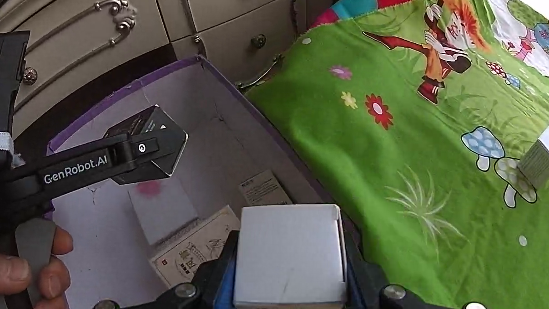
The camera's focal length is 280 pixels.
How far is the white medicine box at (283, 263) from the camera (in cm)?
10.3
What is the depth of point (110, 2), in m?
0.278
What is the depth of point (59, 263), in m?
0.115
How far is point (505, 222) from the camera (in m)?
0.183
